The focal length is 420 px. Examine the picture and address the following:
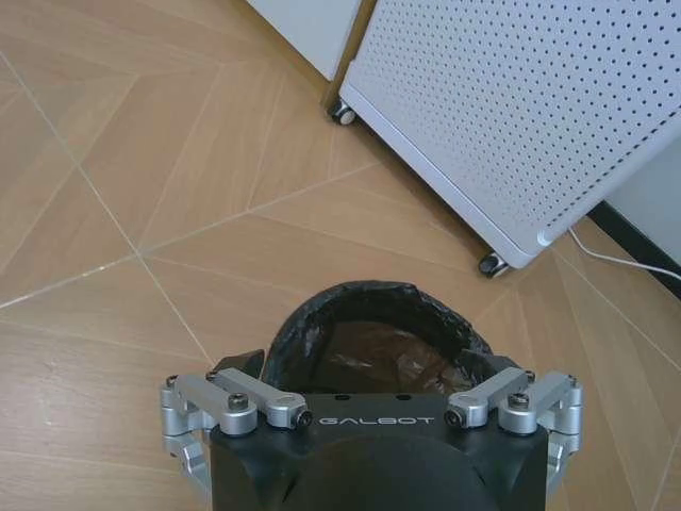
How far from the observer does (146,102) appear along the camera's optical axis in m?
0.836

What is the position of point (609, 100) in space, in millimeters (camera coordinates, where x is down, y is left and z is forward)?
(-233, -383, 594)

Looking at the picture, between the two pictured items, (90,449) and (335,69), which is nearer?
(90,449)

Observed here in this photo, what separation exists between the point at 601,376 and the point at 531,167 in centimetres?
44.0

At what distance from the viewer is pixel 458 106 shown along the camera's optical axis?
76.4 cm

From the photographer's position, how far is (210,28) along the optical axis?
3.449 ft

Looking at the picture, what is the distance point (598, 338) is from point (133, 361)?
0.876 m

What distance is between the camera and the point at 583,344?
2.792ft

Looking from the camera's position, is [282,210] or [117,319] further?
[282,210]

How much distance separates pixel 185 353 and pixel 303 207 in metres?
0.357

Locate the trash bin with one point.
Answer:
[372, 335]

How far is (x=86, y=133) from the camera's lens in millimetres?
746

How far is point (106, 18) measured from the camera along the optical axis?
947 mm

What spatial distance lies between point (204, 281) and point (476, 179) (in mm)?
525

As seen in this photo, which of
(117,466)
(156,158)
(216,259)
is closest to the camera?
(117,466)

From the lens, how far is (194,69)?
941 millimetres

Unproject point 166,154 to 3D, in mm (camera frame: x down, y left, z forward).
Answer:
(-202, 325, 776)

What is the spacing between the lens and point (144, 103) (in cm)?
83.3
